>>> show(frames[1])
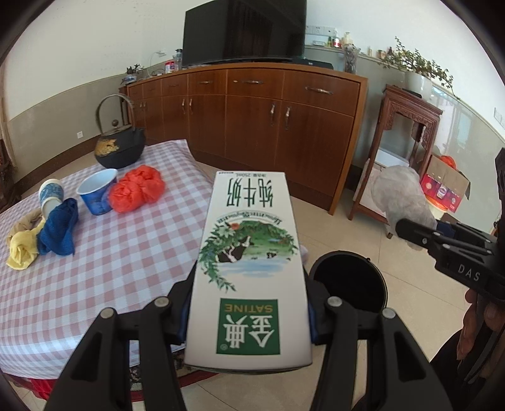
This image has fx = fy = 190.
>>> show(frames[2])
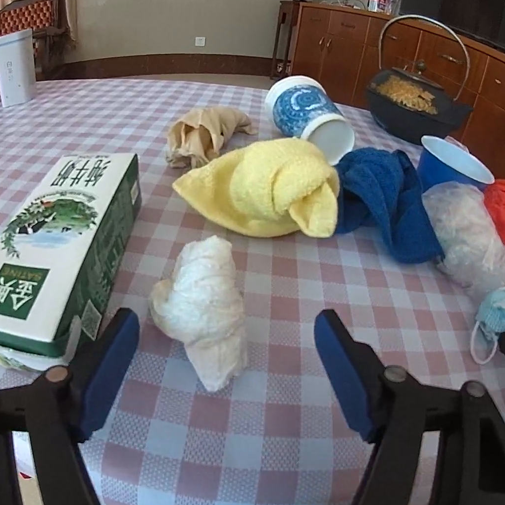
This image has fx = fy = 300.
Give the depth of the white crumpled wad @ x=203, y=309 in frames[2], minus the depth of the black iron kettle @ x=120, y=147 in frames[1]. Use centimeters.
-25.0 cm
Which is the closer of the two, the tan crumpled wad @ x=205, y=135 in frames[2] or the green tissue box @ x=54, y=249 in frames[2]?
the green tissue box
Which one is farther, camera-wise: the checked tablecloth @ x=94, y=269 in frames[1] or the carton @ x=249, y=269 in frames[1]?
the checked tablecloth
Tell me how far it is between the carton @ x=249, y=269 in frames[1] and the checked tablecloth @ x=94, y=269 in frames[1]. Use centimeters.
22.2 cm
